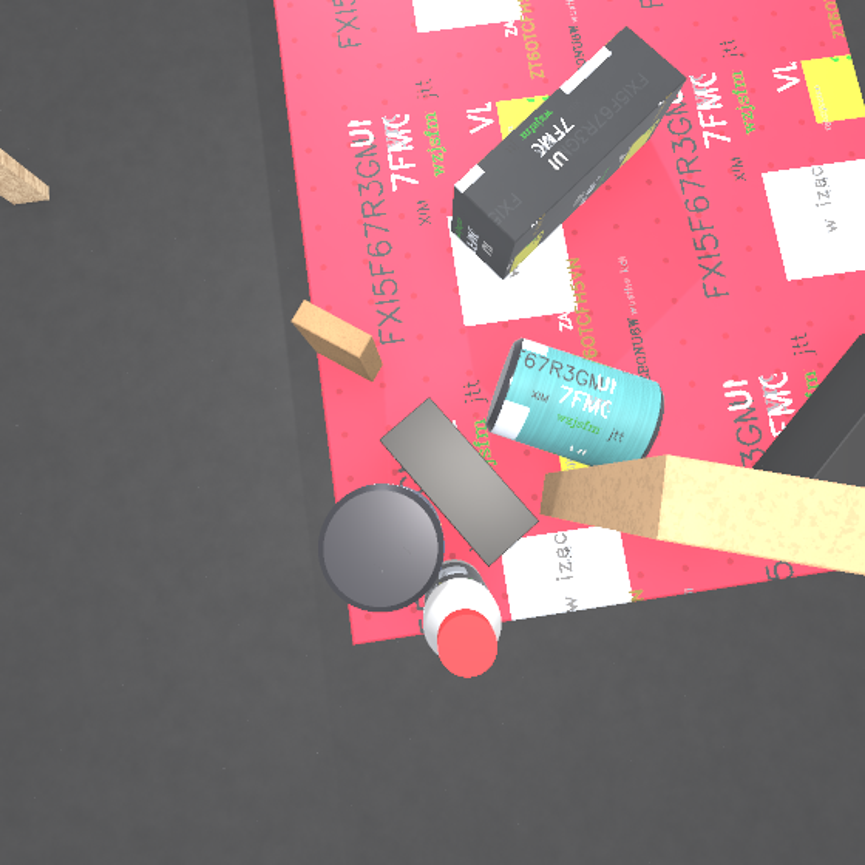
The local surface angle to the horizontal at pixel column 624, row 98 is 0°.
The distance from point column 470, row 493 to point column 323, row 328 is 15 centimetres.
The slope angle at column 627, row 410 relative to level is 2°.
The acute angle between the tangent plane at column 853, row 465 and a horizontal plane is 0°.
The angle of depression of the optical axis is 83°.
